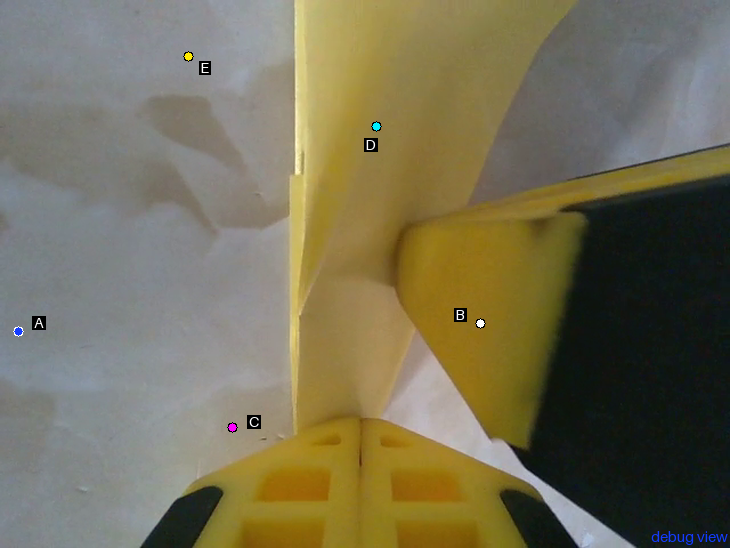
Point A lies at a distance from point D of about 63 mm.
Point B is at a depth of 64 mm.
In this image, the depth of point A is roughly 61 mm.
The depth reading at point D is 78 mm.
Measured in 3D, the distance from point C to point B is 48 mm.
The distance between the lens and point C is 81 mm.
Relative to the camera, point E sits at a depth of 64 mm.
